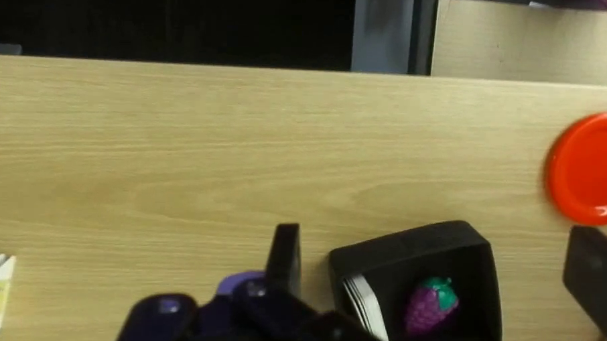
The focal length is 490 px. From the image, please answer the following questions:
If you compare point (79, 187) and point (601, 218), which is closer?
point (79, 187)

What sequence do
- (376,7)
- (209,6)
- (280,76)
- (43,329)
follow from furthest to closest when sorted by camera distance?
(209,6) > (376,7) > (43,329) > (280,76)

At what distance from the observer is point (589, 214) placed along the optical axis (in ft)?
1.842

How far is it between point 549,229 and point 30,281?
58.3 cm

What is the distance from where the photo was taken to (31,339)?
1.797ft

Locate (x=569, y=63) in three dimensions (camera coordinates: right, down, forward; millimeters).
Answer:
(389, -158, 696)

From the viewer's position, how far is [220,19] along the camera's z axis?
1299 millimetres

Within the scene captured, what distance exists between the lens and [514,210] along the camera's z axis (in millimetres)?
564

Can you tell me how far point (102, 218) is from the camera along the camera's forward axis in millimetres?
523

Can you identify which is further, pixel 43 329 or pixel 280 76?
pixel 43 329

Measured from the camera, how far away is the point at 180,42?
1312 millimetres

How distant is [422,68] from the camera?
2.330 ft

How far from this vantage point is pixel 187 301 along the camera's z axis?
112mm

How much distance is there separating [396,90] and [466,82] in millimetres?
78

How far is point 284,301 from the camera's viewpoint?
0.364ft

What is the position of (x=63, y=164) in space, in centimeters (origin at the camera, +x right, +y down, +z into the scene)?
(-23.4, -0.6, 50.7)

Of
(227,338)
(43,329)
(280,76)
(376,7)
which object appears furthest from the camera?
(376,7)

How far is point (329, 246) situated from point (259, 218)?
8.6 centimetres

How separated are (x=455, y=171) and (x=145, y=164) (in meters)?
0.333

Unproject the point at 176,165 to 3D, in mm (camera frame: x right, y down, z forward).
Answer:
(-129, -5, 516)

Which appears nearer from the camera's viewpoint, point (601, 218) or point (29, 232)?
point (29, 232)

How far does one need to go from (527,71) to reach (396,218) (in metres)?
0.329

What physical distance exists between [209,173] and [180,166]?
2.9 centimetres
